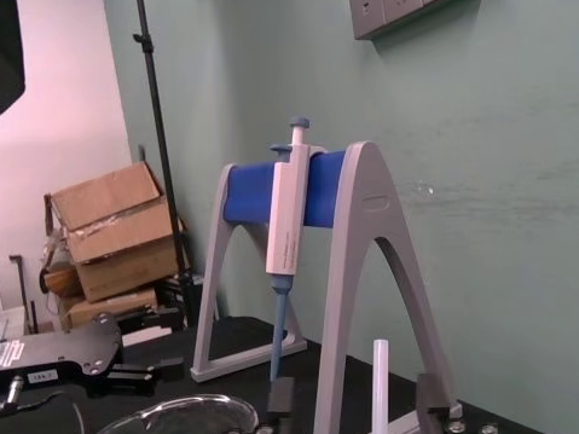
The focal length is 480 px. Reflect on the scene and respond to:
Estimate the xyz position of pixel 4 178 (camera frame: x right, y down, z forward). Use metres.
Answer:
(-1.368, -0.185, 2.397)

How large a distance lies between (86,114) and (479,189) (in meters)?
2.289

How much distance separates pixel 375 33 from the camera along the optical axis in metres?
0.840

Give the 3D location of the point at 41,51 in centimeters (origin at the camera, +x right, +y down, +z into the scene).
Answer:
(-121.0, -81.2, 244.0)

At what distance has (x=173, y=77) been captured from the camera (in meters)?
1.811

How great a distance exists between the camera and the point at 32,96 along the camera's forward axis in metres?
2.429

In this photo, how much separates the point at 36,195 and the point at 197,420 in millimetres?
2468

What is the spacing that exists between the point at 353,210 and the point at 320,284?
0.791 meters

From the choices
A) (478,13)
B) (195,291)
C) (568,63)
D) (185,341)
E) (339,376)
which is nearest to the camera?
(339,376)

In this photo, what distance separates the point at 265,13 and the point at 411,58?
521 mm

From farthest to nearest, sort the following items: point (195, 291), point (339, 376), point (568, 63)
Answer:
point (195, 291) → point (568, 63) → point (339, 376)

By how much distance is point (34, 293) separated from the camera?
2.449m

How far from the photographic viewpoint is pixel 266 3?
117.7cm

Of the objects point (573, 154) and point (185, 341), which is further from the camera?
point (185, 341)

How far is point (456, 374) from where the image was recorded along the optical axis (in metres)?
0.827

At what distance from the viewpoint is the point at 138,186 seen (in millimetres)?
1854

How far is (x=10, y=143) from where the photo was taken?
2.401 m

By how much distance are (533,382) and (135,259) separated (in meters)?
1.485

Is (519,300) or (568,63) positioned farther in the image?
(519,300)

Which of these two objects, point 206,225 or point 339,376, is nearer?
point 339,376

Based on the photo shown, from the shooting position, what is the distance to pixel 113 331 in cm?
43.2

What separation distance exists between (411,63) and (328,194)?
486mm

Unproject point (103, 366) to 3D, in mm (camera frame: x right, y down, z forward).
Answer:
(-149, 120, 390)
